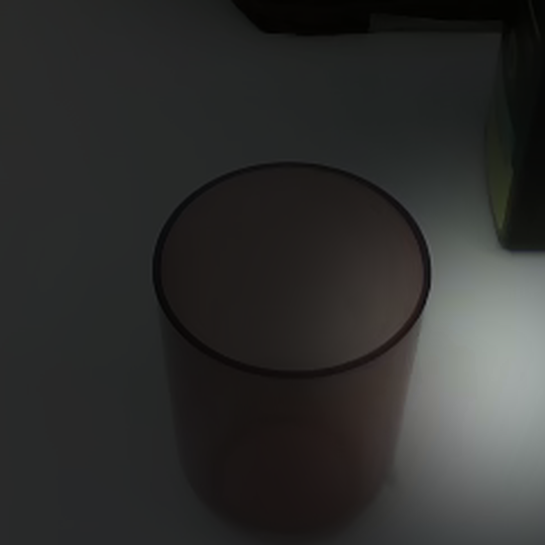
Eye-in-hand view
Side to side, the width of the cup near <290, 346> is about 6.6 centimeters.
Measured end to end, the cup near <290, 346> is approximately 10.8 centimeters.
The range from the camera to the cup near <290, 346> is 41.1 centimeters.
